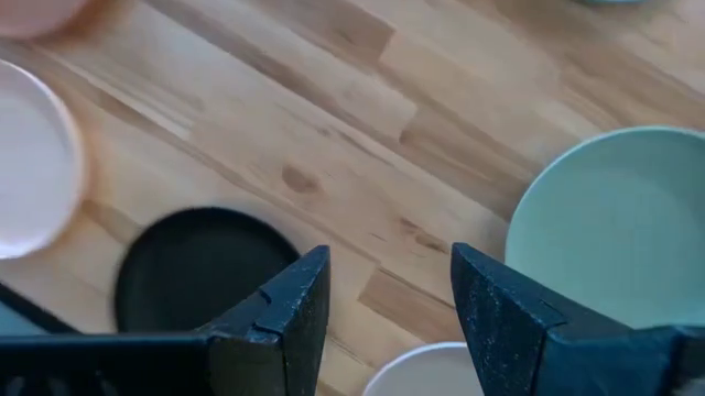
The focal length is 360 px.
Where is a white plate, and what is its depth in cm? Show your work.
Location: (42, 160)
Edges: (42, 83), (42, 246)
Span in pixels = 246 - 83 = 163 px
True span ≈ 15.0 cm
Depth = focal length × true span / span in pixels = 360 × 15.0 / 163 = 33.1 cm
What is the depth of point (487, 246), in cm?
31.0
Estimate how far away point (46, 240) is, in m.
0.328
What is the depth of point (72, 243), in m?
0.349
